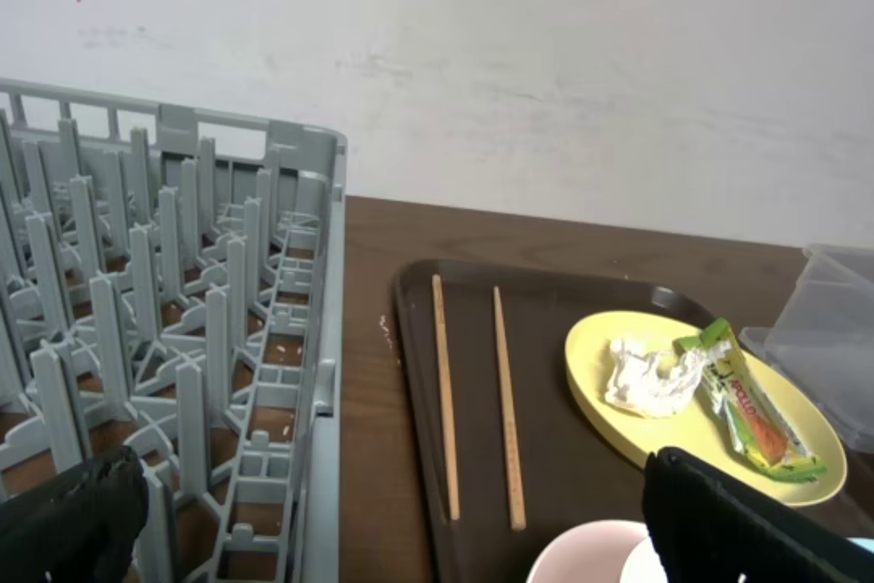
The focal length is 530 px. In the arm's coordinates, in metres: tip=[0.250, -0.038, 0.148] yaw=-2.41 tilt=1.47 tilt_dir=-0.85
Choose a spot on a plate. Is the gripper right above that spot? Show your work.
Plate: at (678, 423)
Going straight down, the gripper lands: below the image
Offset right in the image ≈ 0.227 m
Offset up in the image ≈ 0.195 m
Image right, in the arm's axes = (cos(yaw), sin(yaw)) = (cos(-2.41), sin(-2.41)) = (-0.744, -0.668)
Image up, in the arm's axes = (-sin(yaw), cos(yaw)) = (0.668, -0.744)
Move = offset right * image right + offset up * image up = 0.227 * (-0.744, -0.668) + 0.195 * (0.668, -0.744) = (-0.039, -0.297) m
Goal = tip + move = (0.250, -0.038) + (-0.039, -0.297) = (0.211, -0.335) m
Length of the move = sqrt((-0.039)^2 + (-0.297)^2) = 0.300 m
Lined up (within 0.02 m)? 0.300 >= 0.02, so no
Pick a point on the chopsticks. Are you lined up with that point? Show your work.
Chopsticks: at (445, 395)
Going straight down, the gripper lands: below the image
Offset right in the image ≈ 0.063 m
Offset up in the image ≈ 0.193 m
Image right, in the arm's axes = (cos(yaw), sin(yaw)) = (cos(-2.41), sin(-2.41)) = (-0.744, -0.668)
Image up, in the arm's axes = (-sin(yaw), cos(yaw)) = (0.668, -0.744)
Move = offset right * image right + offset up * image up = 0.063 * (-0.744, -0.668) + 0.193 * (0.668, -0.744) = (0.082, -0.186) m
Goal = tip + move = (0.250, -0.038) + (0.082, -0.186) = (0.332, -0.224) m
Length of the move = sqrt(0.082^2 + (-0.186)^2) = 0.203 m
Lined up (within 0.02 m)? 0.203 >= 0.02, so no
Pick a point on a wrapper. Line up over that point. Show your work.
Wrapper: at (743, 407)
Going straight down, the gripper lands: below the image
Offset right in the image ≈ 0.272 m
Offset up in the image ≈ 0.203 m
Image right, in the arm's axes = (cos(yaw), sin(yaw)) = (cos(-2.41), sin(-2.41)) = (-0.744, -0.668)
Image up, in the arm's axes = (-sin(yaw), cos(yaw)) = (0.668, -0.744)
Move = offset right * image right + offset up * image up = 0.272 * (-0.744, -0.668) + 0.203 * (0.668, -0.744) = (-0.067, -0.333) m
Goal = tip + move = (0.250, -0.038) + (-0.067, -0.333) = (0.183, -0.371) m
Length of the move = sqrt((-0.067)^2 + (-0.333)^2) = 0.340 m
Lined up before moving (within 0.02 m)? 0.340 >= 0.02, so no
